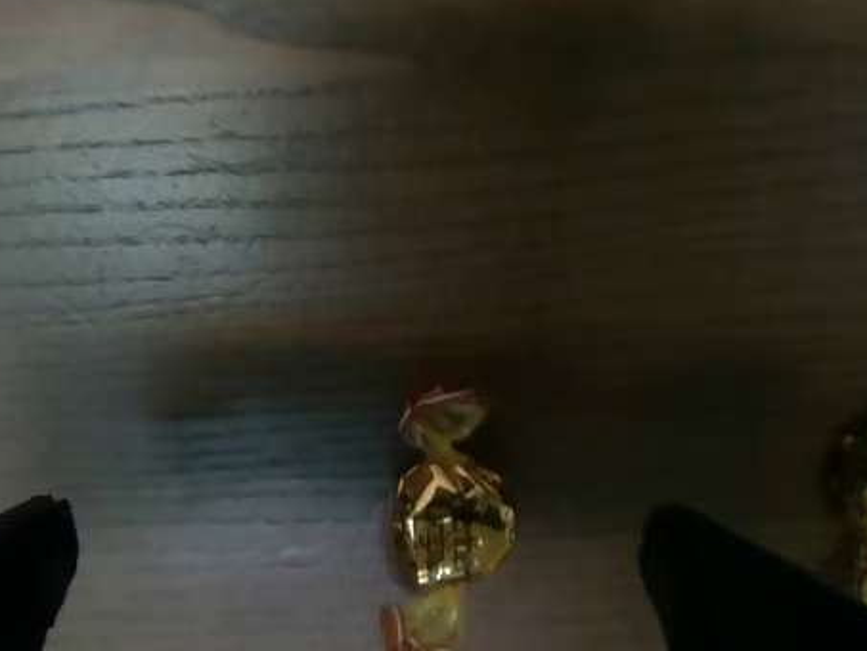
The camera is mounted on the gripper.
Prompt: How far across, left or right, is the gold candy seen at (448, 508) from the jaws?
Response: 0.6 in right

